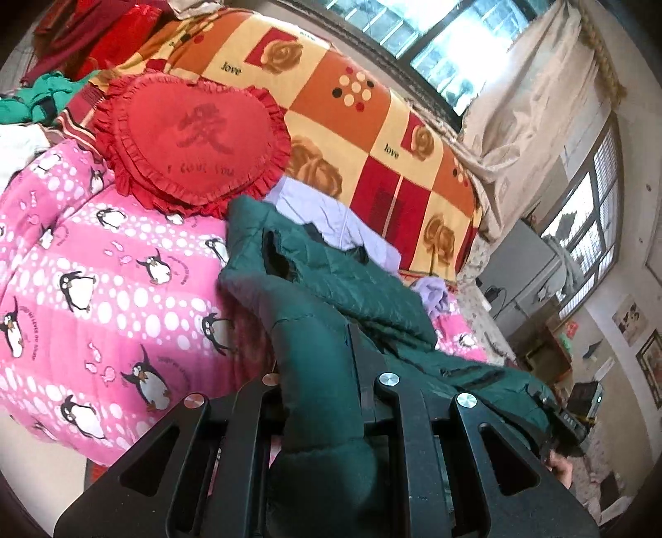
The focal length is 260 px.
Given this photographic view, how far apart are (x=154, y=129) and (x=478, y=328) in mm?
1068

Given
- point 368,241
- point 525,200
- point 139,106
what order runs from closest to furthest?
1. point 139,106
2. point 368,241
3. point 525,200

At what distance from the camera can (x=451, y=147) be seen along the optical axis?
82.9 cm

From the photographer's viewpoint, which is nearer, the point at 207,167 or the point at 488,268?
the point at 207,167

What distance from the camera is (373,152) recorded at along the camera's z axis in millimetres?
682

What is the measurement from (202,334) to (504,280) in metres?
1.493

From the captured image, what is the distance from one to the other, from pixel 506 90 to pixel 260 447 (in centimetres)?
147.7

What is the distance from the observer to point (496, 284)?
122.0cm

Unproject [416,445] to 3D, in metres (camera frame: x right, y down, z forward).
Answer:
(0.023, 0.045, 0.052)

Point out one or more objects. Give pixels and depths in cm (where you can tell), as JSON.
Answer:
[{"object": "pink penguin quilt", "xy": [104, 265]}, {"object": "window", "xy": [455, 42]}, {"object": "lilac garment", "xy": [331, 219], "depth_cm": 62.2}, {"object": "red heart-shaped pillow", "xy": [186, 141], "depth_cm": 36.5}, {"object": "dark green quilted jacket", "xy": [352, 282]}]

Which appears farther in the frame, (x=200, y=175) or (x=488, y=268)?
(x=488, y=268)

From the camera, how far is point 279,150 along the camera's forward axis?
0.575m

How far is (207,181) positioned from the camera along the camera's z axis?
408 millimetres

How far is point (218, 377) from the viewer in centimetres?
23.2

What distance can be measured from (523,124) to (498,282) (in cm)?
86.9

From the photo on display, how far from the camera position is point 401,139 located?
0.704m

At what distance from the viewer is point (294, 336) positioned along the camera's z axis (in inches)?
3.95

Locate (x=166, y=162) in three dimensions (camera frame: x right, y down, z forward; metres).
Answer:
(-0.277, -0.186, 0.343)
